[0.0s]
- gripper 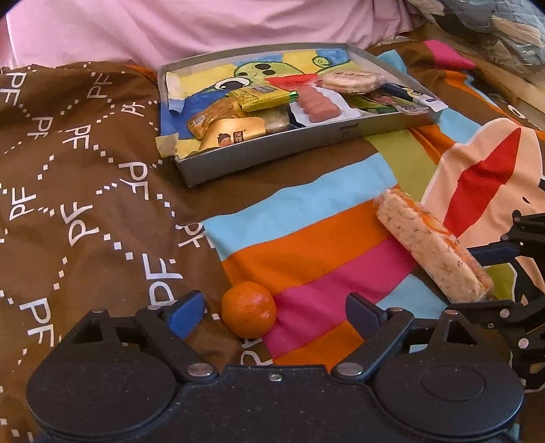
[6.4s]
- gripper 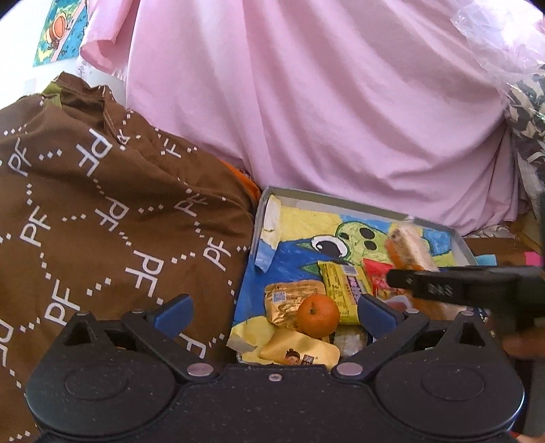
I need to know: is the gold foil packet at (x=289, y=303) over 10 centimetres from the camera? yes
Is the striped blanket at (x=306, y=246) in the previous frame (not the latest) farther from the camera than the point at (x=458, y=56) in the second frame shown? no
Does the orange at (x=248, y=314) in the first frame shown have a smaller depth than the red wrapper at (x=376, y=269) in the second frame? yes
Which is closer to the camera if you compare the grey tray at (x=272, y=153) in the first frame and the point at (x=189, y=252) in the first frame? point at (x=189, y=252) in the first frame
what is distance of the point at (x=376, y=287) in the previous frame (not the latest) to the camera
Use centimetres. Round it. 18
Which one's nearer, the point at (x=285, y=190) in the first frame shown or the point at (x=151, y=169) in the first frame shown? point at (x=151, y=169) in the first frame shown
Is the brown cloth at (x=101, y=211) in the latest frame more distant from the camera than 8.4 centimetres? yes
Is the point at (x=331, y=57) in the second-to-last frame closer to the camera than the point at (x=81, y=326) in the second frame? no
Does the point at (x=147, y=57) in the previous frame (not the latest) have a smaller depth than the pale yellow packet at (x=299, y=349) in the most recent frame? no
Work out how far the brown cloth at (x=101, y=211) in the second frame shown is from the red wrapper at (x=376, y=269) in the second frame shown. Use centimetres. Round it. 31
